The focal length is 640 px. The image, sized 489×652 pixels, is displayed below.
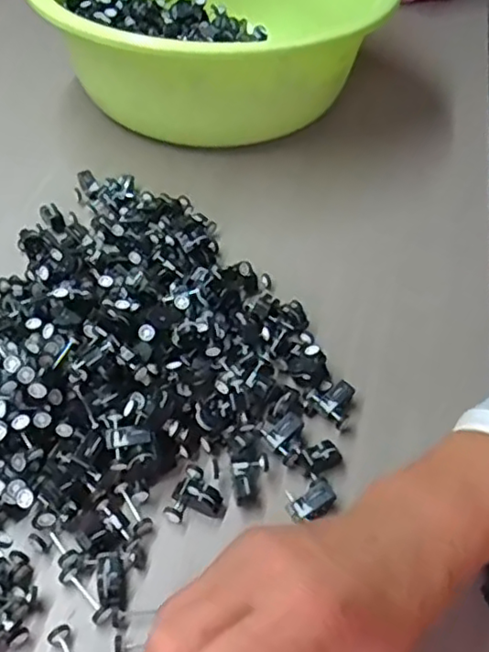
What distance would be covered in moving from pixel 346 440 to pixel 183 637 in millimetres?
189

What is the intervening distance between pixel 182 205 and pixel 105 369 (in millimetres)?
195

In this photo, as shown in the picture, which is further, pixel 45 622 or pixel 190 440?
pixel 190 440

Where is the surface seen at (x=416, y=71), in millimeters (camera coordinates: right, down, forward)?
(188, -279, 701)

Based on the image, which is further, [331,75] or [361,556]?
[331,75]

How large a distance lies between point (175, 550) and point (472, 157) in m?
0.473

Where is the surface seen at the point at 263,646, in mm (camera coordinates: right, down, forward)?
(6, 106, 213)

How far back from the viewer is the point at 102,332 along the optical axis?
1.217 ft

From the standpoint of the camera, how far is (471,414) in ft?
1.067

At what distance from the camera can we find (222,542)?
341 mm

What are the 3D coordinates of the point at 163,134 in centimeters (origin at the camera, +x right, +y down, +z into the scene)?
(-7.3, -17.2, 56.9)

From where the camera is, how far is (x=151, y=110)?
0.535 m

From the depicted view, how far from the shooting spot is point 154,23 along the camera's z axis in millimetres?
552

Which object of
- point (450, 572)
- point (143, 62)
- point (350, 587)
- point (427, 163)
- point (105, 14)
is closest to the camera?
point (350, 587)

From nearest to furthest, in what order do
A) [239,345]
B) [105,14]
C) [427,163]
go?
[239,345] < [105,14] < [427,163]

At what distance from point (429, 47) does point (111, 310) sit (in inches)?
21.02

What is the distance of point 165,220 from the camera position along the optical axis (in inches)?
19.63

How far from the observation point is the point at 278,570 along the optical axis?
9.22 inches

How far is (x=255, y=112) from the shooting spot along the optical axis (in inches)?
21.28

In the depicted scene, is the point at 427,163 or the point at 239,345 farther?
the point at 427,163

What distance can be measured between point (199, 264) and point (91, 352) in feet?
0.433

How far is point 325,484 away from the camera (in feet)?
1.152

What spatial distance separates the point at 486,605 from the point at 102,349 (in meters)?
0.240
